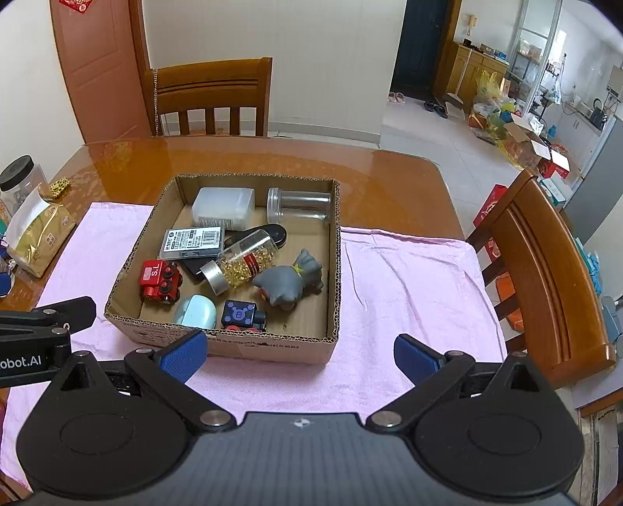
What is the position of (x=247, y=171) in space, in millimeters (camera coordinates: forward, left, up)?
(525, 102, 183)

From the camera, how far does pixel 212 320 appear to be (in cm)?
31.6

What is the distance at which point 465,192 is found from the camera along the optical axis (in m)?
1.80

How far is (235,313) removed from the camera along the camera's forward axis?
30.9cm

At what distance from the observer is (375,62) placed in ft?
5.09

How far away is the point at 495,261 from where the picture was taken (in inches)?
19.50

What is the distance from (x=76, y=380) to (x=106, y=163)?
0.68 meters

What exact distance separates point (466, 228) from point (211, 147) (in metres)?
1.57

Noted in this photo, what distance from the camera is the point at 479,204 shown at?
1.73m

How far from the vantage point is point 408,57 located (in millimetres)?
2777

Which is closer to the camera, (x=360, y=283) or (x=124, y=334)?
(x=124, y=334)

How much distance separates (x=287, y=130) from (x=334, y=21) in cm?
94.3

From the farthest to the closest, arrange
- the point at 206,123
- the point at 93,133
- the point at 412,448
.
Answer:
the point at 93,133 > the point at 206,123 > the point at 412,448

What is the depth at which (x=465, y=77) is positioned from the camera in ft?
8.20

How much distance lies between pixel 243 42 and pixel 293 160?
1654 mm

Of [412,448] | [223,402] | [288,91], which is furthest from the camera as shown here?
[288,91]

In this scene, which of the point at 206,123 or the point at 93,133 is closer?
the point at 206,123

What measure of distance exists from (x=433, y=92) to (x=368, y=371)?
3.98 metres

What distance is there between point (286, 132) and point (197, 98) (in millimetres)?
1477

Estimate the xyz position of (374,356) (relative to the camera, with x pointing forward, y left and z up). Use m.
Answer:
(0.330, -0.088, -0.107)

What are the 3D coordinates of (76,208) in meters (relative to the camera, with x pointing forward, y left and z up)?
(0.456, 0.464, 0.123)

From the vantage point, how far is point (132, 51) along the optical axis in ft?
4.47

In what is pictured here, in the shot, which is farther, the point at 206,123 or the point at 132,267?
the point at 206,123
